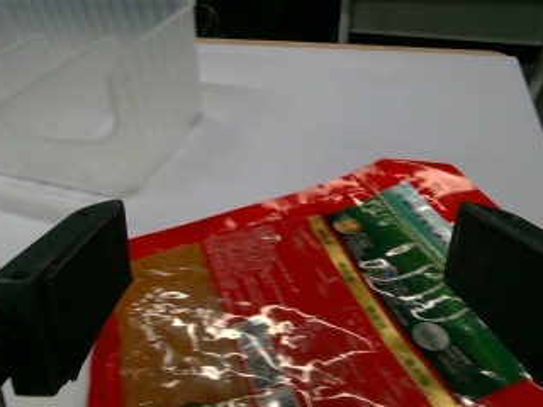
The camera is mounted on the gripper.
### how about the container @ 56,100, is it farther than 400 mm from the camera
no

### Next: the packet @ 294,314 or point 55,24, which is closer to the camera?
the packet @ 294,314

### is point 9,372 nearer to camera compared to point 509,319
yes

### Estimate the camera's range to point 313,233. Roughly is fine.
202 mm

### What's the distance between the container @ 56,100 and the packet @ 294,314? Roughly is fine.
235 mm

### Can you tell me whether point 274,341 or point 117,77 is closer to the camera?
point 274,341

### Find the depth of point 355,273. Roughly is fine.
184 mm

